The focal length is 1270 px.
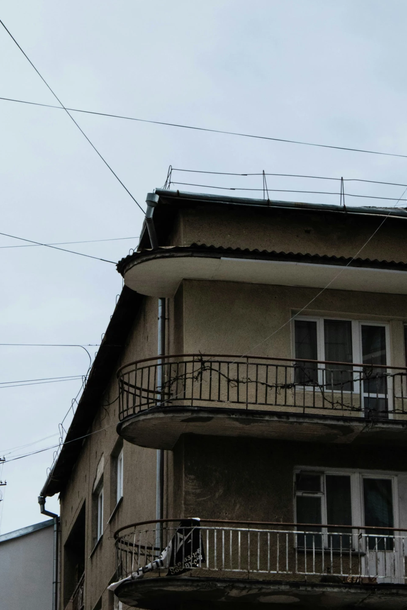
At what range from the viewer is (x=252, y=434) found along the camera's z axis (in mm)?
20710

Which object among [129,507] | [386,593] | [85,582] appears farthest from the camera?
[85,582]

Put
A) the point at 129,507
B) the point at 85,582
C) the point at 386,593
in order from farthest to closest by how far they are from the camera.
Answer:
1. the point at 85,582
2. the point at 129,507
3. the point at 386,593

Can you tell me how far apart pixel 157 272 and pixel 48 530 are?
50.7 ft

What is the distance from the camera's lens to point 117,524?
25.5m

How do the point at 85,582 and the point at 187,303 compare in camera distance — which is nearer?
the point at 187,303

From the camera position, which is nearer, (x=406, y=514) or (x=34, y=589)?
(x=406, y=514)

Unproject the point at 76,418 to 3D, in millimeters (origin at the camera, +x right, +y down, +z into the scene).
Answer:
(-3008, 2692, 29977)

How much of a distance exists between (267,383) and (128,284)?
300cm

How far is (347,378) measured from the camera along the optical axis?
21.6 meters

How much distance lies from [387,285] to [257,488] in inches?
167

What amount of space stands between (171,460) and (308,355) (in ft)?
9.61

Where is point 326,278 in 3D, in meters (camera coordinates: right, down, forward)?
(2.09, -0.45, 21.63)

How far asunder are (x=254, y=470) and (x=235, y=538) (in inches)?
48.4

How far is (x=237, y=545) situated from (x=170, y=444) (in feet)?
6.89

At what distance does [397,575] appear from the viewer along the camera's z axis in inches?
815

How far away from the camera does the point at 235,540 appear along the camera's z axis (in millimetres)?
20057

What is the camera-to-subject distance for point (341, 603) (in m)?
20.1

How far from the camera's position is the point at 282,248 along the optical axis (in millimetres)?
21768

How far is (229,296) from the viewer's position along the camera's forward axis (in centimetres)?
2154

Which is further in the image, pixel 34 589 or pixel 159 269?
pixel 34 589

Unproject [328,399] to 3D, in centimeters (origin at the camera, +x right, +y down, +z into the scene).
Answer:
(209, 157, 2127)

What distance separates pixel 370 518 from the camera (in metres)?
21.2
